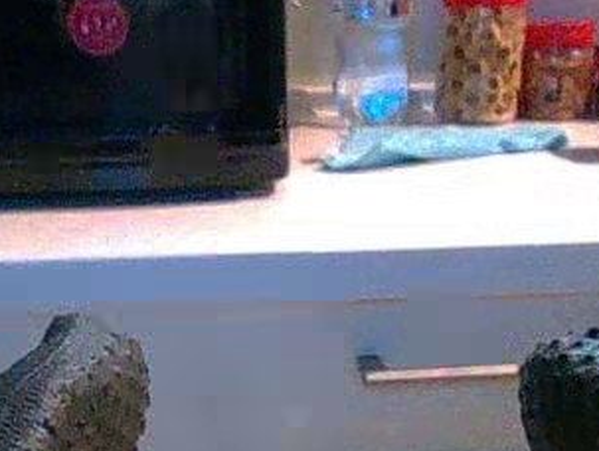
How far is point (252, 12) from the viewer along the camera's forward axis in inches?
23.08

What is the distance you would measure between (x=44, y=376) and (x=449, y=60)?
86.2cm

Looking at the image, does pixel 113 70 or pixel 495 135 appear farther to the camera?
pixel 495 135

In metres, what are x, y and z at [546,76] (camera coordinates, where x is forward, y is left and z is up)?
(0.905, -0.275, 0.164)

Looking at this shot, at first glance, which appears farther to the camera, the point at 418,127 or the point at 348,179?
the point at 418,127

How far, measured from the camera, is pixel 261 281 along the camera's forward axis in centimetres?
47.9

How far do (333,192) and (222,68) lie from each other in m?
0.126

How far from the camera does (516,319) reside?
502 mm

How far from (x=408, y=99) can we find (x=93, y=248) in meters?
0.560

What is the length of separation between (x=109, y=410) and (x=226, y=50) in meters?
0.534

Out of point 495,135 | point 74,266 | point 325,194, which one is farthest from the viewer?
point 495,135

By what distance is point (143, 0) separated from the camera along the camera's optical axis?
0.597 metres

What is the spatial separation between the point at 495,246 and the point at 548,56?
1.590 ft

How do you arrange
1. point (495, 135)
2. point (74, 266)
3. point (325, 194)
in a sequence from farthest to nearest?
point (495, 135), point (325, 194), point (74, 266)

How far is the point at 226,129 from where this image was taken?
1.979ft

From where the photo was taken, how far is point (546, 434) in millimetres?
97

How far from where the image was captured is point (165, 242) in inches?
19.62

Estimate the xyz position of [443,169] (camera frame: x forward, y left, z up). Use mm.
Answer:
(696, -124, 47)

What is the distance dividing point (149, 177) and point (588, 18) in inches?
25.27

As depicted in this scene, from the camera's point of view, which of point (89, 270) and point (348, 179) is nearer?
point (89, 270)

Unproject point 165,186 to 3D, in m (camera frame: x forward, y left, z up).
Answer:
(0.592, 0.100, 0.028)

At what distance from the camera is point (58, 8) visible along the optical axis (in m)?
0.596

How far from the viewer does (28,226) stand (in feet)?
1.750
